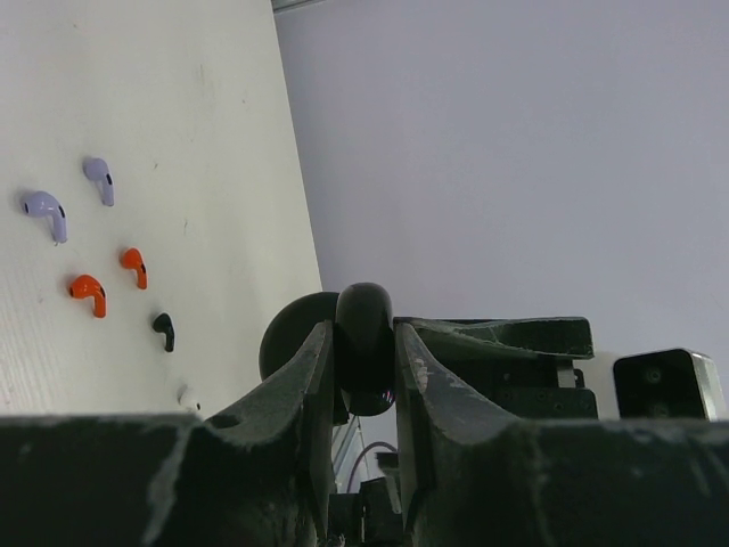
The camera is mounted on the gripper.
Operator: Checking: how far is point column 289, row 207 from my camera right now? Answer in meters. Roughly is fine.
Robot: 0.67 meters or so.
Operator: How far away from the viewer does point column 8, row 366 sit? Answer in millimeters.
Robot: It's 230 millimeters away.
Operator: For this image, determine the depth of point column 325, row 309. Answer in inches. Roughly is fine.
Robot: Looks like 7 inches.
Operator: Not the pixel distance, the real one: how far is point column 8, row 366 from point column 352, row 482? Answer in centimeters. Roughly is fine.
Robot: Best guess: 65 centimeters.
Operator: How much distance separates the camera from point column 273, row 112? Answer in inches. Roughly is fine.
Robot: Point column 273, row 112 sits about 26 inches away.
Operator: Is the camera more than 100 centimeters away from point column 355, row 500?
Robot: No
